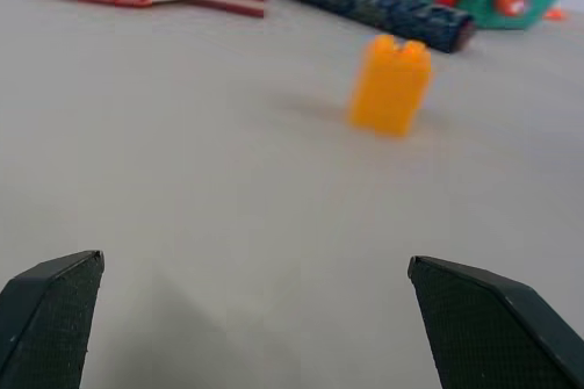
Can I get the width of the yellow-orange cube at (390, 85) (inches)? 1.4 in wide.
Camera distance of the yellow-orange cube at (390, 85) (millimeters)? I'd say 233 mm.
